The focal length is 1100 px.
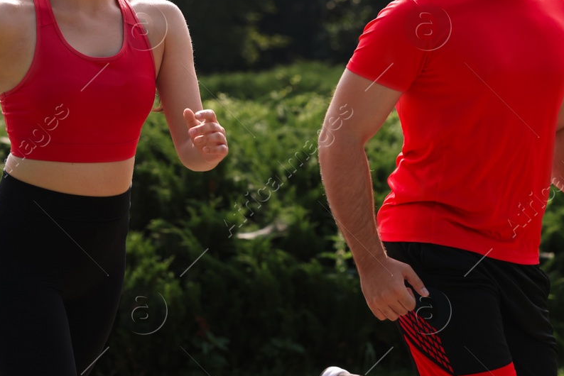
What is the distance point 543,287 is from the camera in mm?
3327

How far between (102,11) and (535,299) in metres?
1.55

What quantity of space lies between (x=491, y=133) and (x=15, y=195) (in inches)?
53.3

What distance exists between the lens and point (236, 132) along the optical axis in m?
7.46

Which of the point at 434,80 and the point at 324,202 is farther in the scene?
the point at 324,202

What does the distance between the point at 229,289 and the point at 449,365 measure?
12.1 ft

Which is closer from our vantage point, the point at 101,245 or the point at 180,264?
the point at 101,245

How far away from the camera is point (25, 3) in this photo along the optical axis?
3.17 m

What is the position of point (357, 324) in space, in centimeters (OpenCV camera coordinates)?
(46, 82, 665)

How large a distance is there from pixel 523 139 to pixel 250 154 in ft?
13.7

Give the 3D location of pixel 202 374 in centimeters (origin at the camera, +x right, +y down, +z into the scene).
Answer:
(-48, 112, 660)

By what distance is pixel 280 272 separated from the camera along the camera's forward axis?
6611 mm

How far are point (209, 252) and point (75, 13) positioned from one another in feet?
11.9

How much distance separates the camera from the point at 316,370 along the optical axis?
21.9 ft

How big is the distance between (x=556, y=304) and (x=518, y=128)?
4.10 meters

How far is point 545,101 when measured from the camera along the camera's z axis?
3154mm

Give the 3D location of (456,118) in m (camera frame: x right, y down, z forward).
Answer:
(0.49, -0.20, 3.08)

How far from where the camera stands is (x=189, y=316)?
258 inches

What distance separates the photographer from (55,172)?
10.2ft

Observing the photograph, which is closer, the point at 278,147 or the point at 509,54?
the point at 509,54

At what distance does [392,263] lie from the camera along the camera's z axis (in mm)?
3021
